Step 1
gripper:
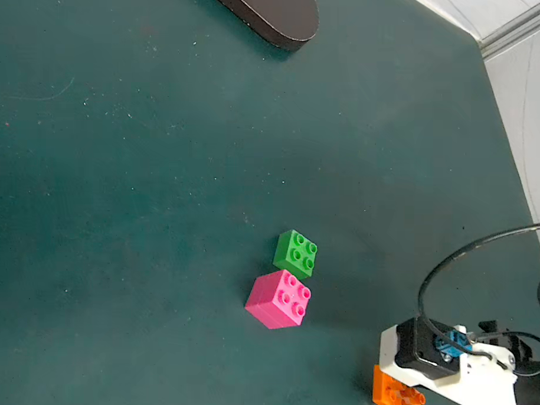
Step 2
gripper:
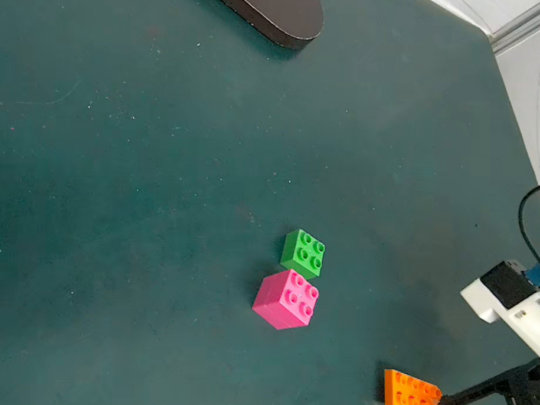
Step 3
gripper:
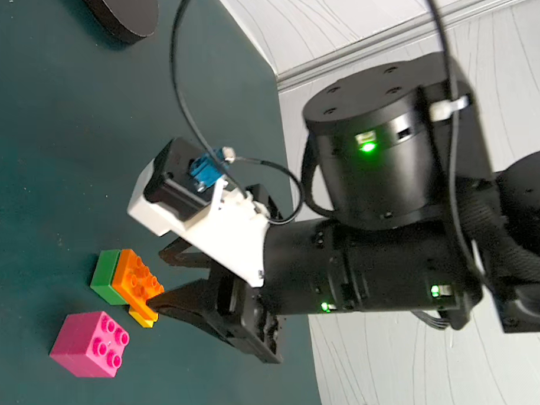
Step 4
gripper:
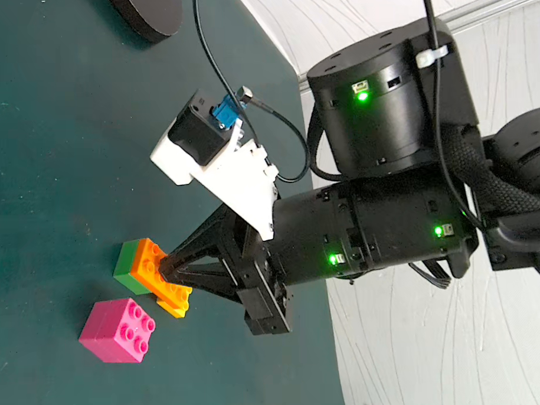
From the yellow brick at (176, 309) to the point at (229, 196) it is 153 millimeters.
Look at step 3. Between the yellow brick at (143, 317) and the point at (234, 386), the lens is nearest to the yellow brick at (143, 317).
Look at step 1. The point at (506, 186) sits 739 millimeters from the camera.
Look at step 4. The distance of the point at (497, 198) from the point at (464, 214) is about 16 millimeters.
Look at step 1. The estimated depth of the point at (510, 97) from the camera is 843 millimeters.
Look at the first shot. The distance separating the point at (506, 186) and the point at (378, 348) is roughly 438 millimeters.
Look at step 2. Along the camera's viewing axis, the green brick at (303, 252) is 371 millimeters out.
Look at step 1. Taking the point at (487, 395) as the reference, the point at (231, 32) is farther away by 138 millimeters.
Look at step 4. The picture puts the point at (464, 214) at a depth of 234 millimeters.
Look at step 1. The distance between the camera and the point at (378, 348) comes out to 427 millimeters.
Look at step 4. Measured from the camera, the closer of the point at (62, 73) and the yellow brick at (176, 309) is the point at (62, 73).
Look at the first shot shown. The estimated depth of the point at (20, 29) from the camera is 284 millimeters.
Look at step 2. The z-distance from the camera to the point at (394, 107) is 587 millimeters.
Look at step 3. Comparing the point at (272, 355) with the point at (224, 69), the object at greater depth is the point at (224, 69).
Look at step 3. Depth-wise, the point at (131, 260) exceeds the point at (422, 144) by 108 millimeters.
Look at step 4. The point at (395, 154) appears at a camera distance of 237 millimeters.
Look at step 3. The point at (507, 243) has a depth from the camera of 200 millimeters.
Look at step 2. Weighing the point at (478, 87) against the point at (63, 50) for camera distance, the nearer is the point at (63, 50).
